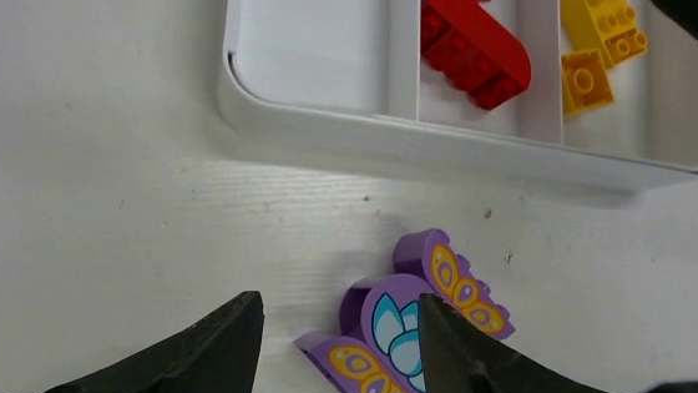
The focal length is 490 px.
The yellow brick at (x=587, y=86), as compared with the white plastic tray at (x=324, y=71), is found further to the right in the image.
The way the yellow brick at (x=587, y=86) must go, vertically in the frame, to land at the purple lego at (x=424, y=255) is down.
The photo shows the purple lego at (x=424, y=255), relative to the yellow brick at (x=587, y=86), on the left.
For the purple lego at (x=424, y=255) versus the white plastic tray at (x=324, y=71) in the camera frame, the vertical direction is down.
